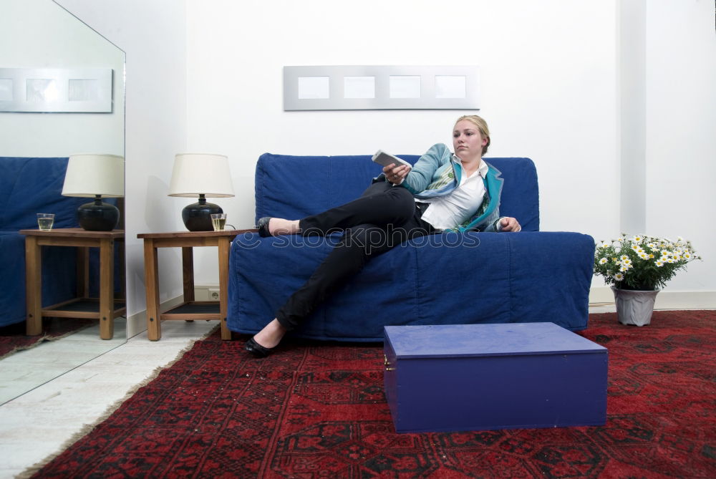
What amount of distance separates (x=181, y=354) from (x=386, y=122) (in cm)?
178

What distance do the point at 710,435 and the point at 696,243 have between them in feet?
7.20

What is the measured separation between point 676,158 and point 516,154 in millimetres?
1006

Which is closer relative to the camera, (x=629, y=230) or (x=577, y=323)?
(x=577, y=323)

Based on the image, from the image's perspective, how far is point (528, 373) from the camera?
0.99 m

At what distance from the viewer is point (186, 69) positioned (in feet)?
8.43

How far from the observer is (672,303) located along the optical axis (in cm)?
263

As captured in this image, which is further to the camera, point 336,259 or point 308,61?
point 308,61

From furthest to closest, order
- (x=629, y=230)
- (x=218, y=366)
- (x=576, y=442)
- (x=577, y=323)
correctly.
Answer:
(x=629, y=230) → (x=577, y=323) → (x=218, y=366) → (x=576, y=442)

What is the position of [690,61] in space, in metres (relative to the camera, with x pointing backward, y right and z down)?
(-2.59, 2.10, -1.13)

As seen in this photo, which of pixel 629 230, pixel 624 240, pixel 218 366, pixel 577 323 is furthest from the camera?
pixel 629 230

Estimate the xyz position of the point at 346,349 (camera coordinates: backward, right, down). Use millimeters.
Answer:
(-1734, -50, 464)

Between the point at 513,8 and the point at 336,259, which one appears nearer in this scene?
the point at 336,259

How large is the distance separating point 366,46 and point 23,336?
2.28m

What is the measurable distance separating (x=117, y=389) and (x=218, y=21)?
7.40 ft

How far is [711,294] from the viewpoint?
2635mm

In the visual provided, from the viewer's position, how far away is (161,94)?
224 cm

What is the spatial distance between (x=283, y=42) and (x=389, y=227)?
1.58 meters

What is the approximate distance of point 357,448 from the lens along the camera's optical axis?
3.00 feet

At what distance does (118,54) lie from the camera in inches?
70.2

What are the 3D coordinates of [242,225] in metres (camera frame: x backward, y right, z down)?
(-2.65, -0.75, -0.09)

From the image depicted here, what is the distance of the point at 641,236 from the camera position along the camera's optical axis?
2.23m

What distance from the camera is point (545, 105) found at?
8.62 ft
